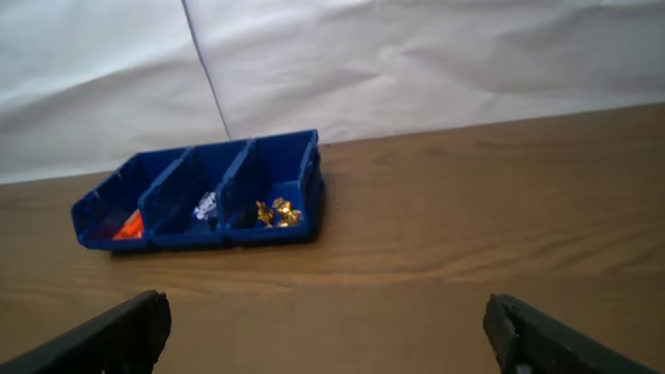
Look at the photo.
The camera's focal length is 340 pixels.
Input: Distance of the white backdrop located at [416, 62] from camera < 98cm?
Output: yes
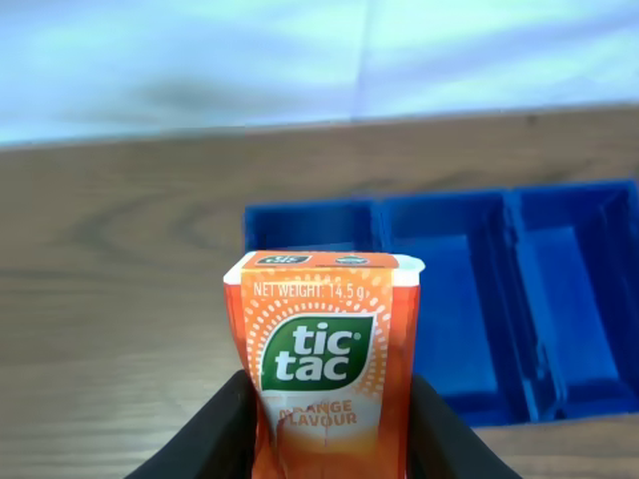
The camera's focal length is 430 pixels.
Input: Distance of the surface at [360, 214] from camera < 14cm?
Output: no
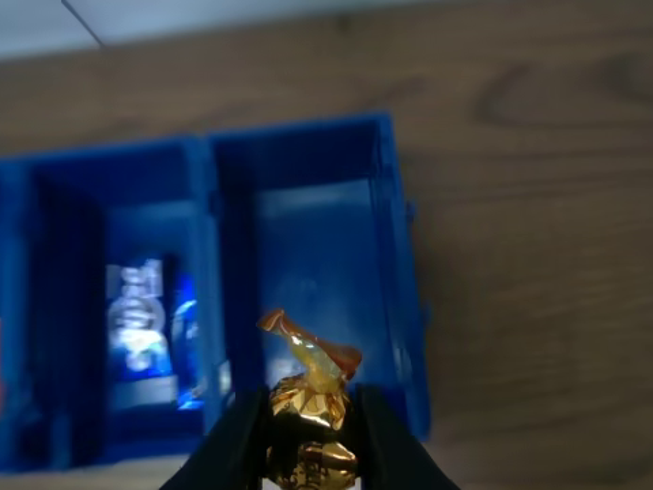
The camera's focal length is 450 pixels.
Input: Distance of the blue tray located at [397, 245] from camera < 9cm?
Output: no
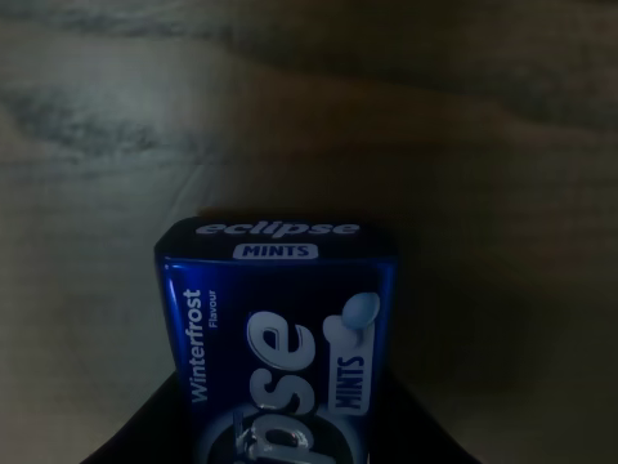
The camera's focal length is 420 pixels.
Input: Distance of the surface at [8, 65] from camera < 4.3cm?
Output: no
